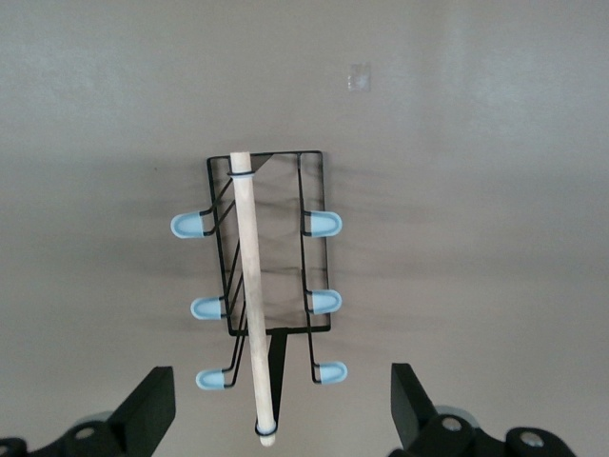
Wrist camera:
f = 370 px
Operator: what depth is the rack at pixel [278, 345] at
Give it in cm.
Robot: Close to 44.5 centimeters.
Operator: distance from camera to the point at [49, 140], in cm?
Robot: I'd estimate 41.4 centimeters.
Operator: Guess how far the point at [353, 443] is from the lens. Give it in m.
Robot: The point at [353, 443] sits about 0.535 meters away.
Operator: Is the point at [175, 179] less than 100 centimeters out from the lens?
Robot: Yes
